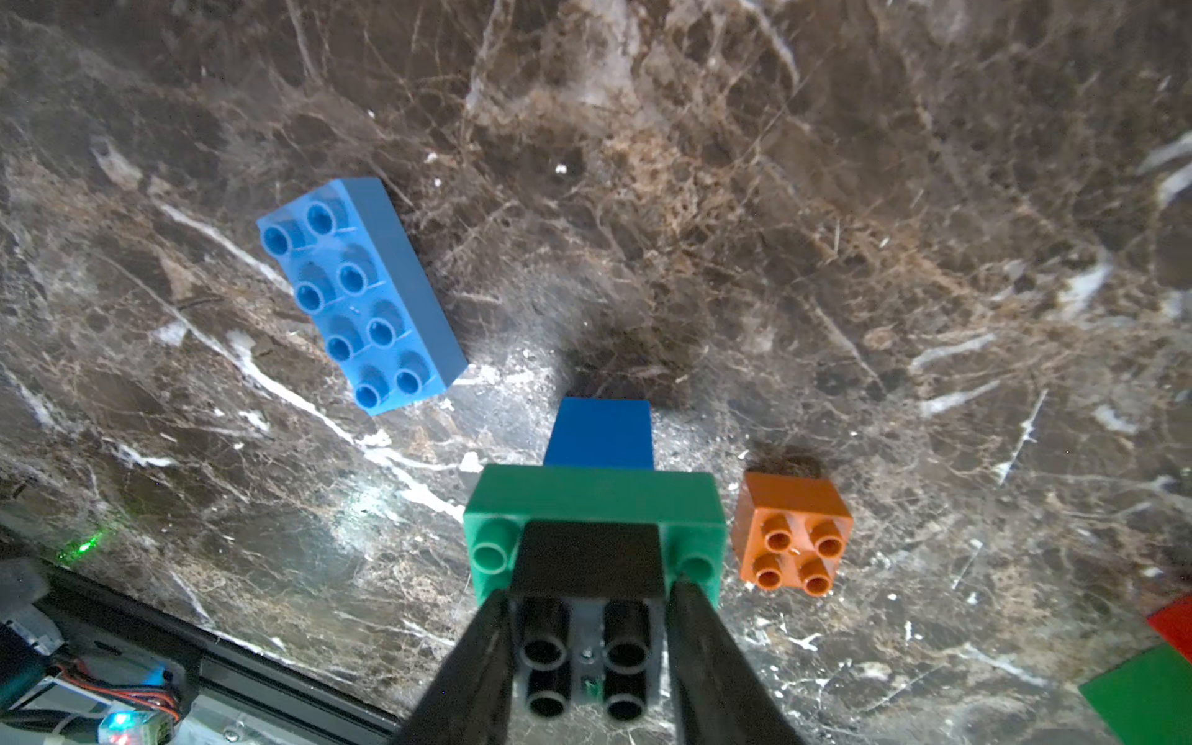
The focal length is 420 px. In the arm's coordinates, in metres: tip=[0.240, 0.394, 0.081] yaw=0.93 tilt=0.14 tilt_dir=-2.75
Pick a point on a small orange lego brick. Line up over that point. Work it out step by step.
Small orange lego brick: pixel (792, 526)
Spot straight below the gripper: (598, 608)
Error right in the image ≈ 0.060 m
Error up in the image ≈ -0.017 m, ignoring height (the point only appears above the landing spot because of the viewpoint)
Image right, in the arm's axes = (cos(yaw), sin(yaw)) = (cos(0.93), sin(0.93)) = (0.598, 0.802)
Image up, in the arm's axes = (-sin(yaw), cos(yaw)) = (-0.802, 0.598)
Move = error right × image right + error up × image up = 0.060 × (0.598, 0.802) + (-0.017) × (-0.802, 0.598) = (0.050, 0.038) m
Goal = tip + move = (0.240, 0.394) + (0.050, 0.038) = (0.290, 0.432) m
Distance to move = √(0.050² + 0.038²) = 0.063 m
Lined up to begin with (within 0.02 m)? 0.063 ≥ 0.02, so no
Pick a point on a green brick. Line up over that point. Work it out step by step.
Green brick: pixel (519, 495)
Spot straight below the gripper: (598, 608)
Error right in the image ≈ -0.022 m
Error up in the image ≈ 0.015 m
Image right, in the arm's axes = (cos(yaw), sin(yaw)) = (cos(0.93), sin(0.93)) = (0.598, 0.802)
Image up, in the arm's axes = (-sin(yaw), cos(yaw)) = (-0.802, 0.598)
Move = error right × image right + error up × image up = -0.022 × (0.598, 0.802) + 0.015 × (-0.802, 0.598) = (-0.025, -0.009) m
Goal = tip + move = (0.240, 0.394) + (-0.025, -0.009) = (0.215, 0.385) m
Distance to move = √((-0.025)² + (-0.009)²) = 0.027 m
Lined up to begin with (within 0.02 m)? 0.027 ≥ 0.02, so no
